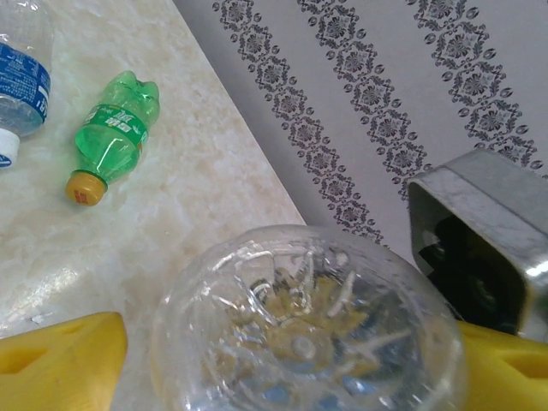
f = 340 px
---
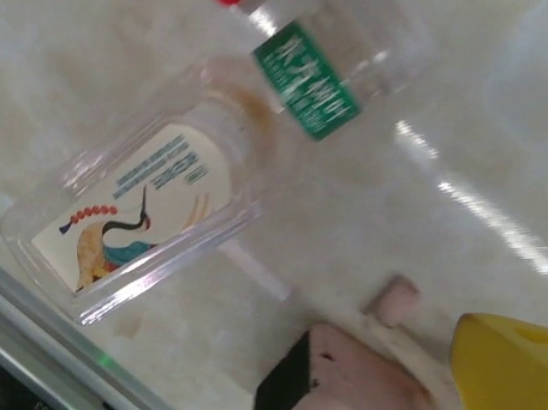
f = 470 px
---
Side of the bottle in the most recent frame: left.
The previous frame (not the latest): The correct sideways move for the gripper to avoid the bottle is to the right.
